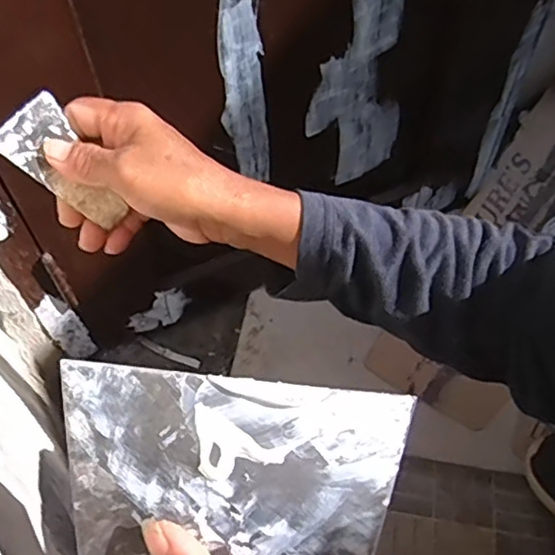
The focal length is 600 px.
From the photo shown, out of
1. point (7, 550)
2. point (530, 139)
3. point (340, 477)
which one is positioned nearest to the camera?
point (340, 477)

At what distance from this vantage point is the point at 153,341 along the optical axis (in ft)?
2.843

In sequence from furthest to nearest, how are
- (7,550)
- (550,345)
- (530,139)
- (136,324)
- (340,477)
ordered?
1. (530,139)
2. (136,324)
3. (550,345)
4. (7,550)
5. (340,477)

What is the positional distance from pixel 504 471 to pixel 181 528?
24.15 inches

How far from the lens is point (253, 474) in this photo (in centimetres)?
24.8

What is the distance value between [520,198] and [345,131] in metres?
0.418

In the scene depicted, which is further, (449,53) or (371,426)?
(449,53)

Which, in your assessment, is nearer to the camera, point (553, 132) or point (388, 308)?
point (388, 308)

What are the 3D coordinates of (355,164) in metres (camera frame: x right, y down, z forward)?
(0.099, -0.145, 0.777)

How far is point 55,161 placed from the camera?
1.250 ft

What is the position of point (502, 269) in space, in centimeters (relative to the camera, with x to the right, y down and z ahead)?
(15.1, -0.5, 40.9)

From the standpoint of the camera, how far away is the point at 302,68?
2.006 feet

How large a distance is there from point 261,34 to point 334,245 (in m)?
0.262

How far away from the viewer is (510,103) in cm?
81.2

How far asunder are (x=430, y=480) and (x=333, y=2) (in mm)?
549

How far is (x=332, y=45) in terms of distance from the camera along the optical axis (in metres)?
0.606

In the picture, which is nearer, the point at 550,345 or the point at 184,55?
the point at 550,345

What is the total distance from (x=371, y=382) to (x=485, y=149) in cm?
37.5

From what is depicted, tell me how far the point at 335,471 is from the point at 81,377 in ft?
0.375

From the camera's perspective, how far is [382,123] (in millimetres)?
737

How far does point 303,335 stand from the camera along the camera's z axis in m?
0.826

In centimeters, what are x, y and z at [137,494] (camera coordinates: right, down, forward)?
(-5.9, 9.2, 25.3)

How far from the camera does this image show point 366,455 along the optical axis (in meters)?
0.243
